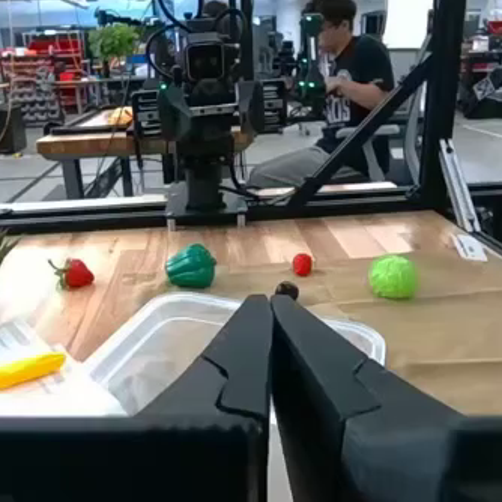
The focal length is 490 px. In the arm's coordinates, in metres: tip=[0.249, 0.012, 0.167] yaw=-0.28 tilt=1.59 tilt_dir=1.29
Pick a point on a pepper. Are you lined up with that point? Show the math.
Pepper: pixel (191, 266)
Where the gripper would land if lowered straight down: below the picture
Gap right in the picture: about -0.063 m
Gap up in the picture: about 0.406 m
Picture right, in the arm's axes = (cos(yaw), sin(yaw)) = (cos(-0.28), sin(-0.28)) = (0.961, -0.276)
Picture up, in the arm's axes = (-sin(yaw), cos(yaw)) = (0.276, 0.961)
Move = gap right * picture right + gap up * picture up = -0.063 * (0.961, -0.276) + 0.406 * (0.276, 0.961) = (0.052, 0.408) m
Goal = tip + move = (0.249, 0.012) + (0.052, 0.408) = (0.301, 0.420) m
Length of the move = sqrt(0.052^2 + 0.408^2) = 0.411 m
Lined up (within 0.02 m)? 0.411 >= 0.02, so no
